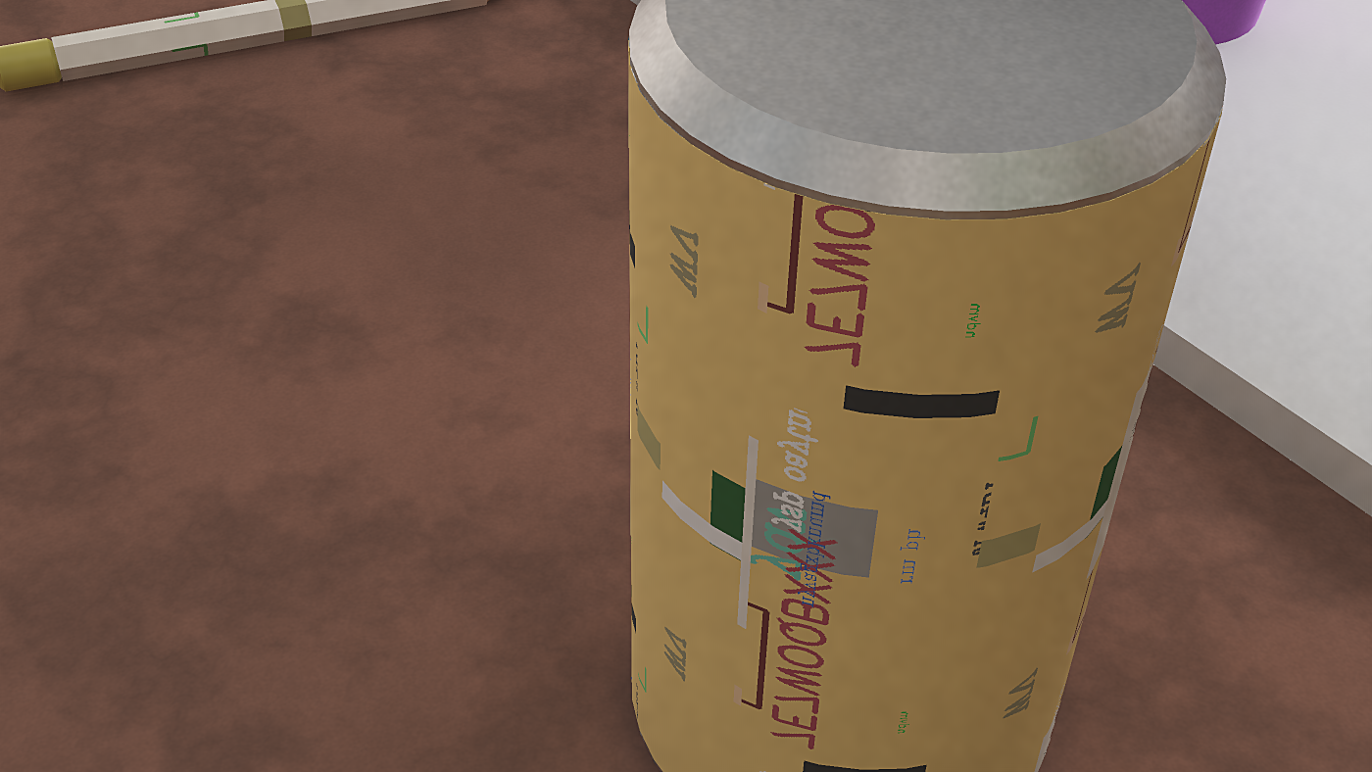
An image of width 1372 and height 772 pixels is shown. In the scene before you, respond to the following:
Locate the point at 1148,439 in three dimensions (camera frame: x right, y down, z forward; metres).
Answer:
(0.088, 0.010, 0.307)

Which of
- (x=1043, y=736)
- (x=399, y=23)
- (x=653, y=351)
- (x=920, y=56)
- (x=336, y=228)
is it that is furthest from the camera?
(x=399, y=23)

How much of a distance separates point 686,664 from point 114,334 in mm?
163

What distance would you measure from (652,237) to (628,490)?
117mm

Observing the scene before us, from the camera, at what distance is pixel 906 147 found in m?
0.16

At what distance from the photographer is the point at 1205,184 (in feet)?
1.16

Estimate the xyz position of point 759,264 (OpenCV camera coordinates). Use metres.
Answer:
(0.008, -0.013, 0.168)

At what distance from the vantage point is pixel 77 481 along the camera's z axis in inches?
11.52

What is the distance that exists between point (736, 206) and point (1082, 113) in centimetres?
3.6

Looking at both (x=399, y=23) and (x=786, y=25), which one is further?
(x=399, y=23)

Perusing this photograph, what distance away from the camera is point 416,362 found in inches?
12.57

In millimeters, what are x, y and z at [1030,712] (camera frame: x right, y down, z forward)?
(47, 45, 222)

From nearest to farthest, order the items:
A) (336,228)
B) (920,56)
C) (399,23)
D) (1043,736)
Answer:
(920,56) < (1043,736) < (336,228) < (399,23)

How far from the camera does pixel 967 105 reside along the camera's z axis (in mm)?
163

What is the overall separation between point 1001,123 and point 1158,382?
0.564ft

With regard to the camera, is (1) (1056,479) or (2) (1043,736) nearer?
(1) (1056,479)

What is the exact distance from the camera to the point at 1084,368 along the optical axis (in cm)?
17.6

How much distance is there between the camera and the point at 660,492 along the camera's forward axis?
0.20 m

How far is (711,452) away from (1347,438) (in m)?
0.16

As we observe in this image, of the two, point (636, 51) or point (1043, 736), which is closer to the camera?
point (636, 51)

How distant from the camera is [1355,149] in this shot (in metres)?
0.37

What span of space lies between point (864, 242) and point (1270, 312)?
0.616ft

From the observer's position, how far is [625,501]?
29.2 cm
